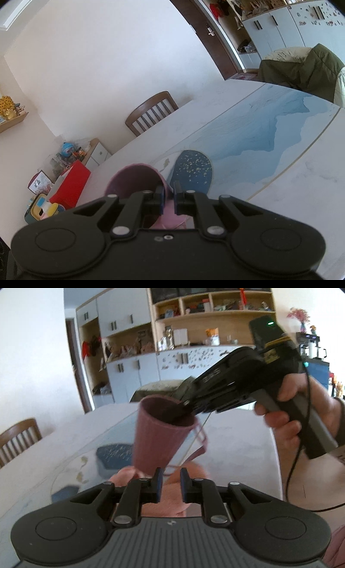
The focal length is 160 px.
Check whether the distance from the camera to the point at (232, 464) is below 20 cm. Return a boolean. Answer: False
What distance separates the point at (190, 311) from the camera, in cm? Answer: 181.5
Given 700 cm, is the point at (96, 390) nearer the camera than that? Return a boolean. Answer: True
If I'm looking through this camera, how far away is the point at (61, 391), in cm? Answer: 116.3
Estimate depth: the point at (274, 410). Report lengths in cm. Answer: 15.4
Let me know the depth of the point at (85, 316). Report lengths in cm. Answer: 216.8
